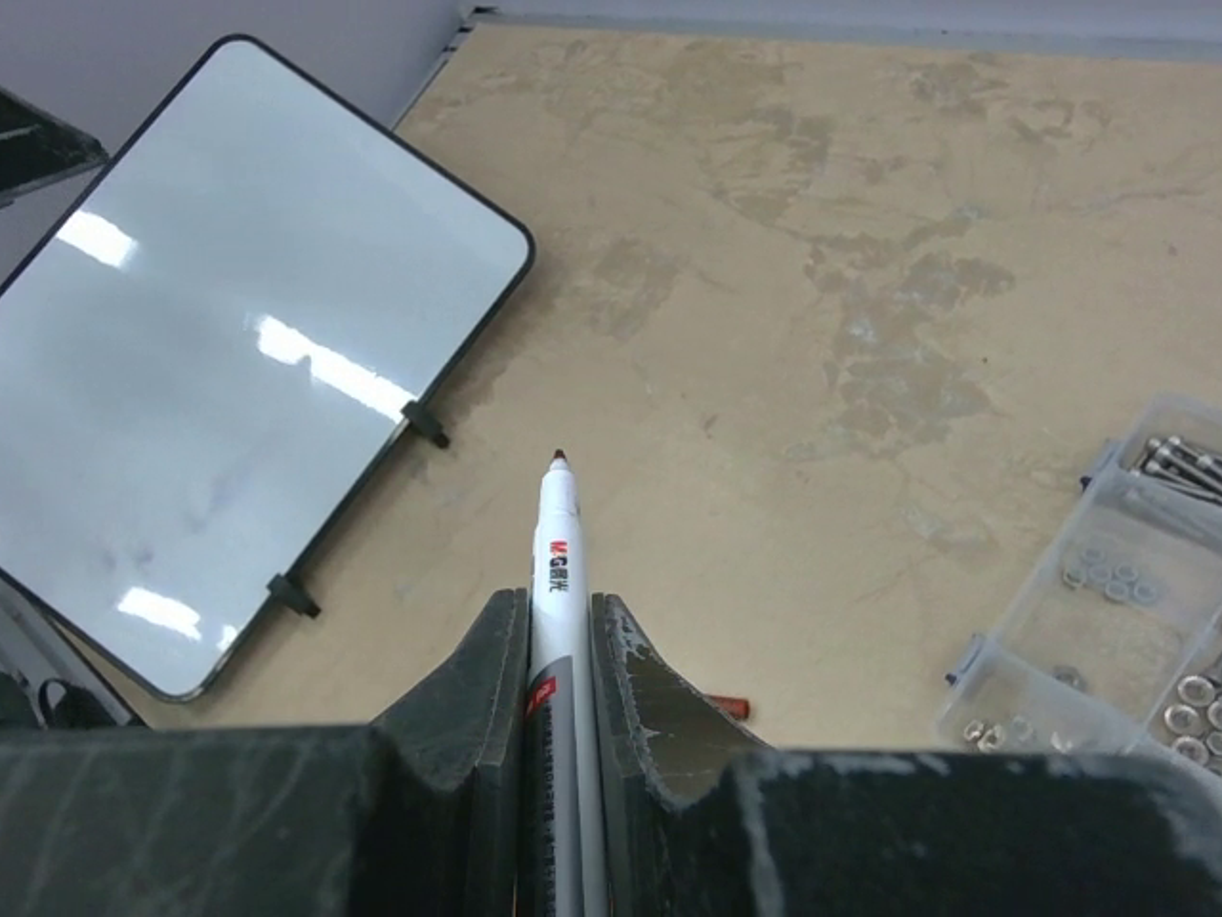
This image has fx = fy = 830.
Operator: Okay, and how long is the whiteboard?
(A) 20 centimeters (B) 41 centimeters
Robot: B
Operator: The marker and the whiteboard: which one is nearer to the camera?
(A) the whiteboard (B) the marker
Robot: B
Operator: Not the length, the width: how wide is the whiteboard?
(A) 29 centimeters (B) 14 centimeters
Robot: A
